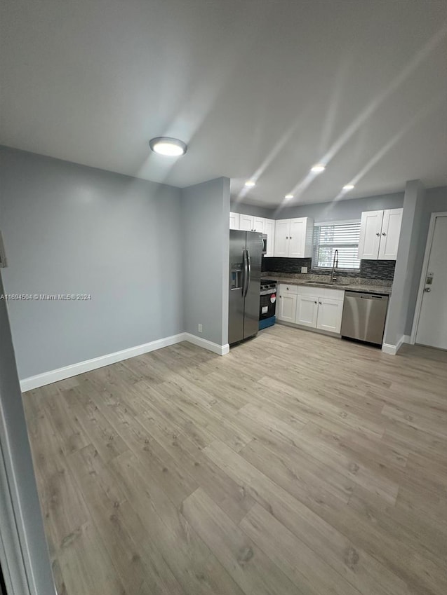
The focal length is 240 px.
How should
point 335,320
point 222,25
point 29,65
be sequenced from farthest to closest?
point 335,320, point 29,65, point 222,25

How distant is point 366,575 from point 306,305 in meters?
3.66

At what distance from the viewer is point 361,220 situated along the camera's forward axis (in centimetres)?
413

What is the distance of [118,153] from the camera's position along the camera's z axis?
7.67 feet

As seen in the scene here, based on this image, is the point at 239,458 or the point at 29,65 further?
the point at 239,458

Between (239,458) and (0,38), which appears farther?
(239,458)

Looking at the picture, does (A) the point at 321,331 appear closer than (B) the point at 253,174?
No

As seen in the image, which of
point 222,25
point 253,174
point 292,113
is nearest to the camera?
point 222,25

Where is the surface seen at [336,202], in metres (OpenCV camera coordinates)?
(2.15, -1.82, 4.47)

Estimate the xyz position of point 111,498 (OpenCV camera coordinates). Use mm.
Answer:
(-692, 1249, 1464)

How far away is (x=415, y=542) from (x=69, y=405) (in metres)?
2.76

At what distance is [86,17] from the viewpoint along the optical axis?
0.98m

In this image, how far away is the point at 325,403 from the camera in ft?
7.84

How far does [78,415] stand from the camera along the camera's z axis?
2187mm

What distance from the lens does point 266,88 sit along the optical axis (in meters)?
1.39

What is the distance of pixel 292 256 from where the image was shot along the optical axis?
4.91 m

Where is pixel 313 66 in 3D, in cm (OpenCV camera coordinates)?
(47, -120, 122)

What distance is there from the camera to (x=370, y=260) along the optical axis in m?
4.16

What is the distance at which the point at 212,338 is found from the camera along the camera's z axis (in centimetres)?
358

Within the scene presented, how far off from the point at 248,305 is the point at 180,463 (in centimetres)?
249

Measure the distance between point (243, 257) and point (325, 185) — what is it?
1555 millimetres

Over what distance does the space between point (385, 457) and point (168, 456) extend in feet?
5.39

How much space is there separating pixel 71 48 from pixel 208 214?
2229 millimetres
